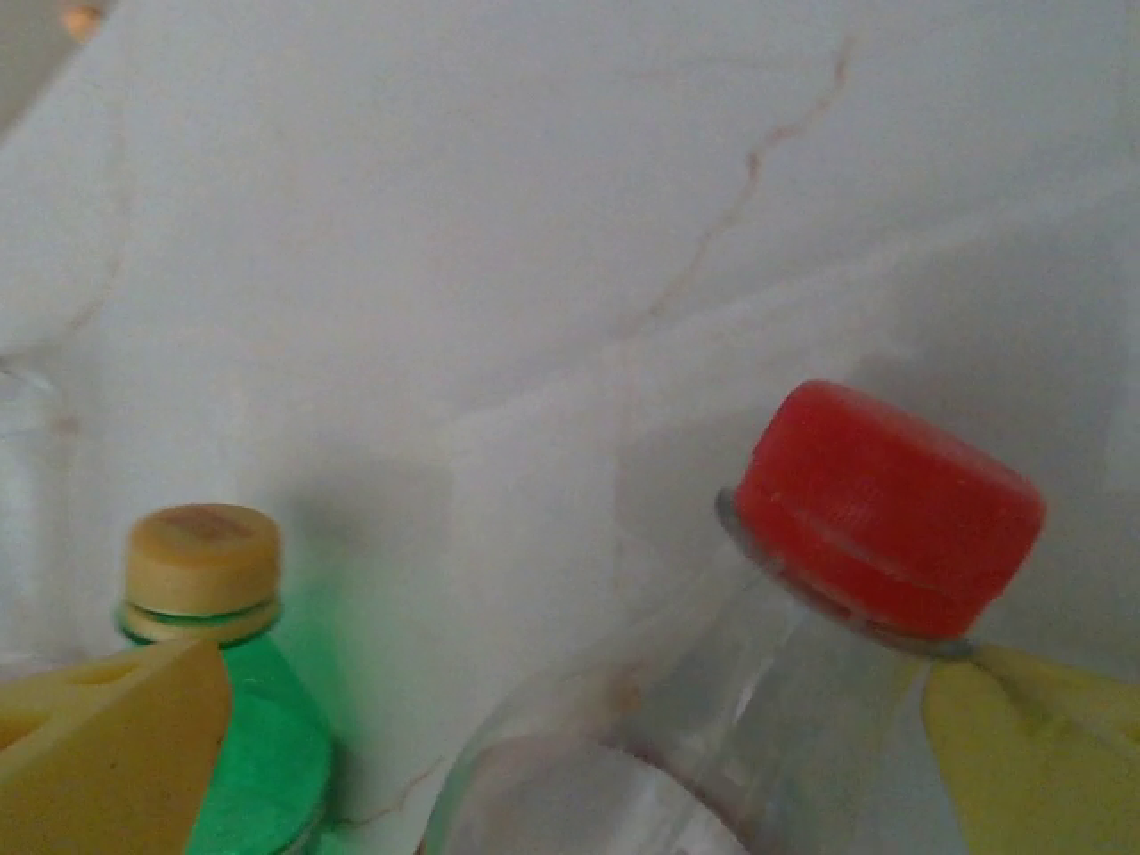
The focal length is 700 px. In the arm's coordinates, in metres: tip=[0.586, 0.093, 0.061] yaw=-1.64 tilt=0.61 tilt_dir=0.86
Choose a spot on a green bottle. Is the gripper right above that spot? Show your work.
Green bottle: at (205, 570)
Where the gripper would land: (677, 591)
Gap right in the picture ≈ -0.083 m
Gap up in the picture ≈ 0.000 m
Picture right, in the arm's axes = (cos(yaw), sin(yaw)) = (cos(-1.64), sin(-1.64)) = (-0.069, -0.998)
Picture up, in the arm's axes = (-sin(yaw), cos(yaw)) = (0.998, -0.069)
Move = gap right · picture right + gap up · picture up = -0.083 · (-0.069, -0.998) + 0.000 · (0.998, -0.069) = (0.006, 0.083) m
Goal = tip + move = (0.586, 0.093) + (0.006, 0.083) = (0.592, 0.176) m
Distance to move = √(0.006² + 0.083²) = 0.083 m
Lined up (within 0.02 m)? 0.083 ≥ 0.02, so no
